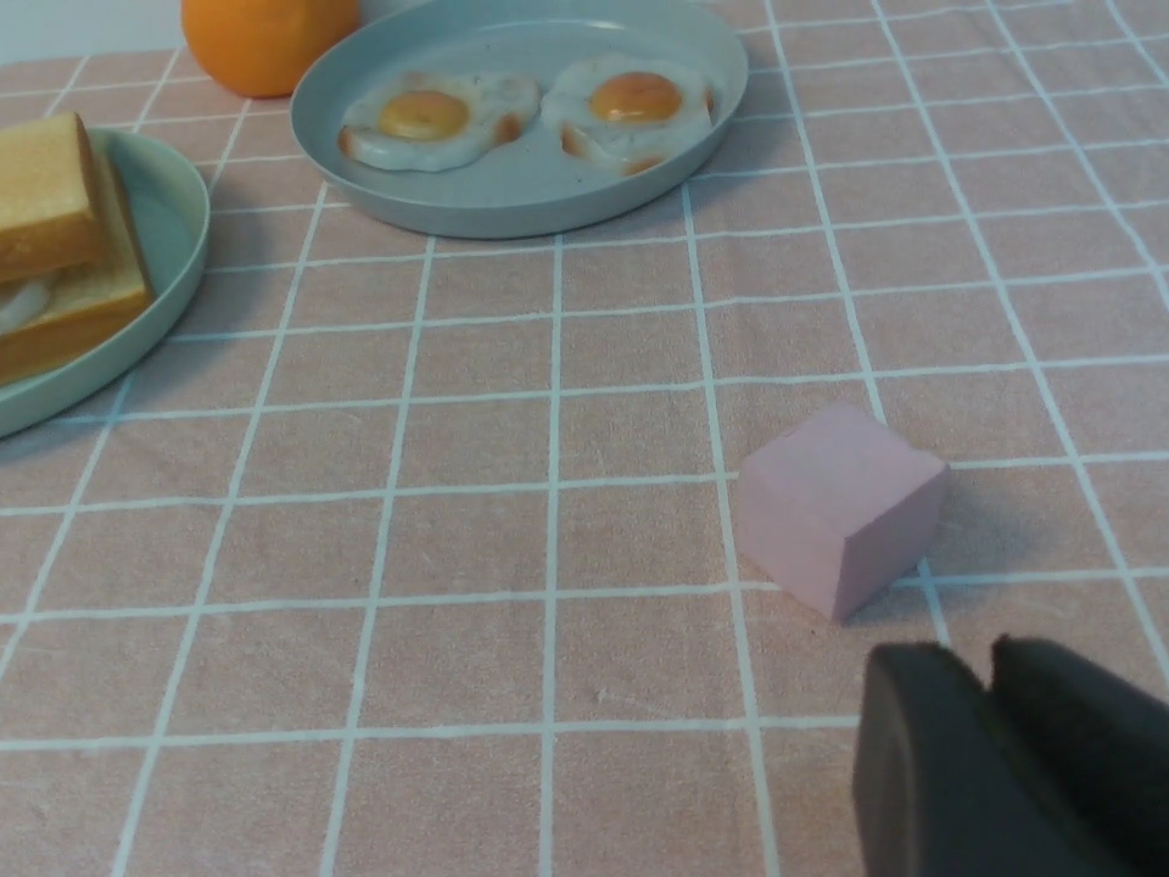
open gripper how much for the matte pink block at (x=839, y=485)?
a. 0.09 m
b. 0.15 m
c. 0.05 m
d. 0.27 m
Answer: c.
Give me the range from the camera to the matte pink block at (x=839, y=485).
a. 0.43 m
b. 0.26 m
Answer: b.
